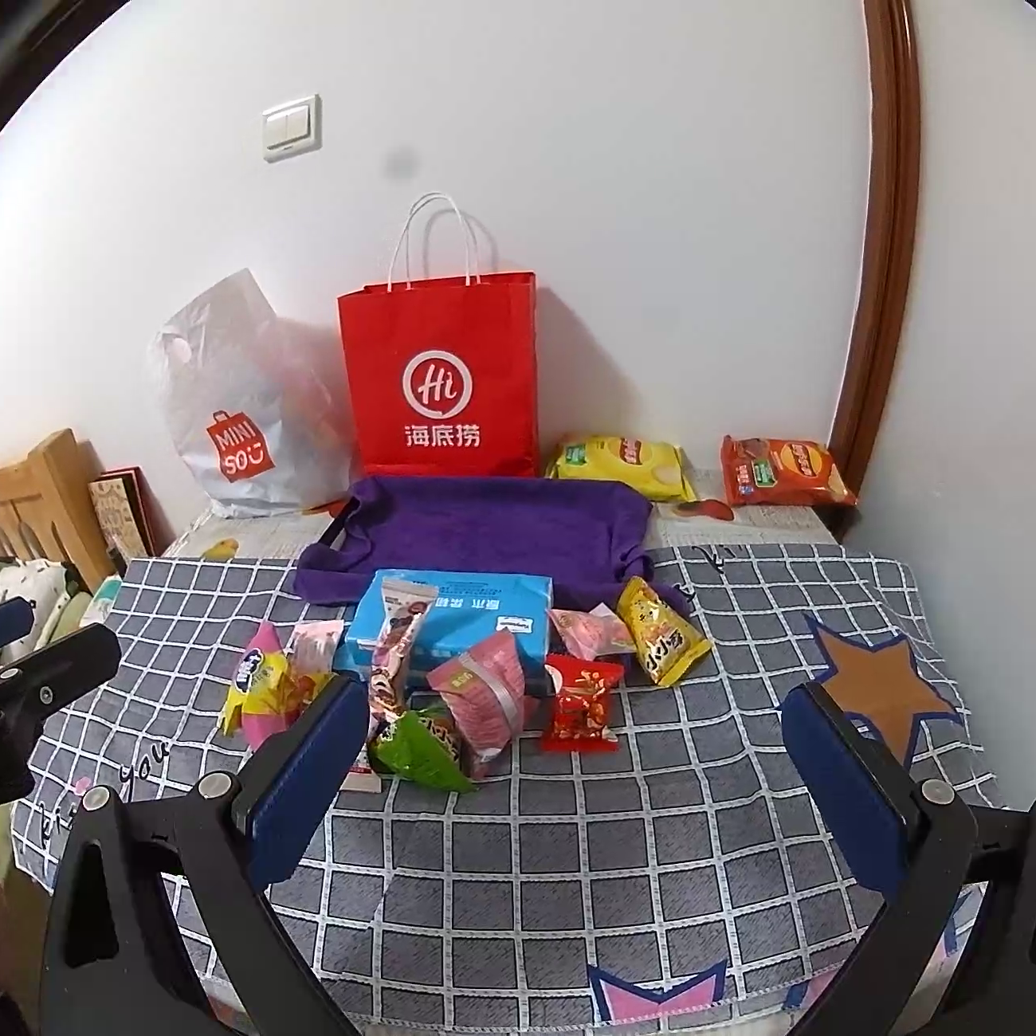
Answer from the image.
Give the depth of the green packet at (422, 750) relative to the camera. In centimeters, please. 27.7 cm
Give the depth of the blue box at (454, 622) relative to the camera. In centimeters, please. 35.3 cm
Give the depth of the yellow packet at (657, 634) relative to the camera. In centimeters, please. 37.7 cm
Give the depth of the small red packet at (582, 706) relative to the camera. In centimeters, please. 32.6 cm
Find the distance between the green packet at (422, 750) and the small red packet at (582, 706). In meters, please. 0.112 m
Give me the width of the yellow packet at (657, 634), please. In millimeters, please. 45 mm
